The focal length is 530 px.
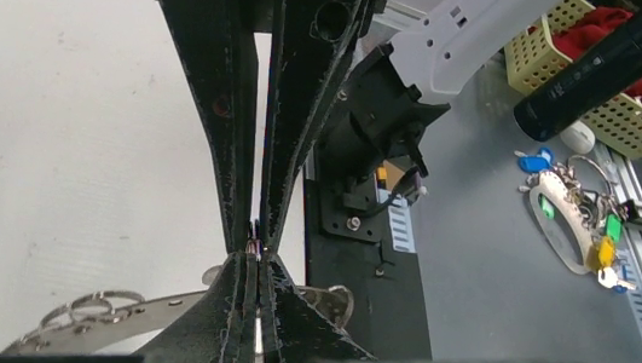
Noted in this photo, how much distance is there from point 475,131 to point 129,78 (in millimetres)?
455

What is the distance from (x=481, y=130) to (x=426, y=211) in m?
0.193

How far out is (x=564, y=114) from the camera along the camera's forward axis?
750 millimetres

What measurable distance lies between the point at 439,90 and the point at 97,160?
0.300 metres

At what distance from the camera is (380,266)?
534 mm

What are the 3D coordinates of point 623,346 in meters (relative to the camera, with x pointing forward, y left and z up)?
(0.658, -0.359, -0.198)

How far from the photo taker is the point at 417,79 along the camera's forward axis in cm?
45.7

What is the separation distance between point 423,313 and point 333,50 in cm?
44.7

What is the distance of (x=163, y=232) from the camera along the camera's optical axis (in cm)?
43.9

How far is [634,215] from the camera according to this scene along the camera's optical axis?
786 mm

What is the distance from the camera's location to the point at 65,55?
1.573 ft

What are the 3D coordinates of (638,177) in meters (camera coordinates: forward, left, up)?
(0.886, -0.501, 0.006)

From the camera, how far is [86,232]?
0.406m

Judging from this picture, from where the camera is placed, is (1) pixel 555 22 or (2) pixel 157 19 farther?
(1) pixel 555 22

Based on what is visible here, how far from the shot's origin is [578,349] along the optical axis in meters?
0.618

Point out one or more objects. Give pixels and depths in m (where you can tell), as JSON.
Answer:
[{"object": "keyring", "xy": [97, 311]}, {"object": "yellow basket", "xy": [634, 111], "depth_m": 0.821}, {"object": "black cylinder", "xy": [603, 69], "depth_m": 0.702}]

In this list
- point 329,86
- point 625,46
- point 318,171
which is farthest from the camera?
point 625,46

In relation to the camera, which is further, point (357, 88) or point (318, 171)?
point (318, 171)
